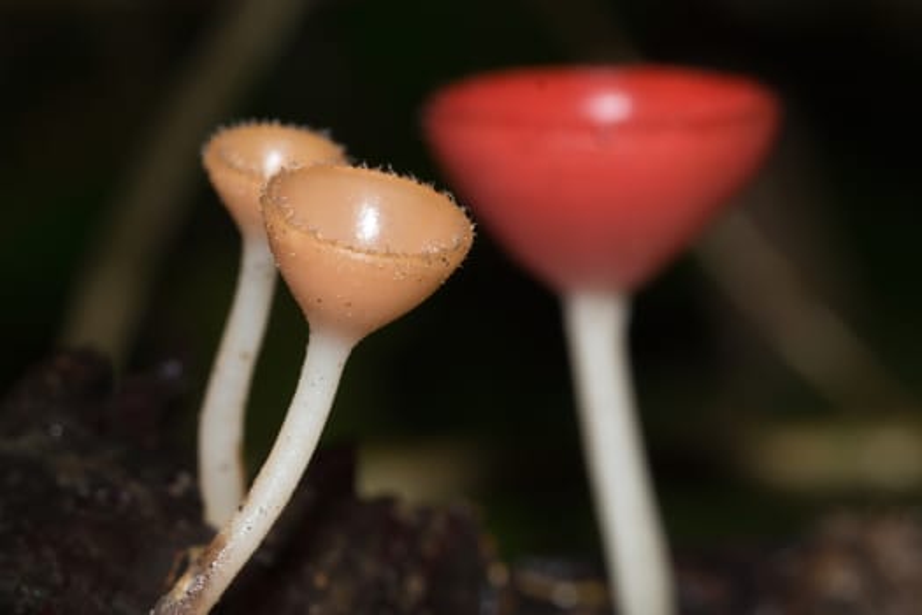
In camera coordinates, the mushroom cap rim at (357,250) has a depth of 12.4 centimetres.
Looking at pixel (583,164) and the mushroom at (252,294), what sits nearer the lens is the mushroom at (252,294).
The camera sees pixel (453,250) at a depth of 12.5 centimetres.
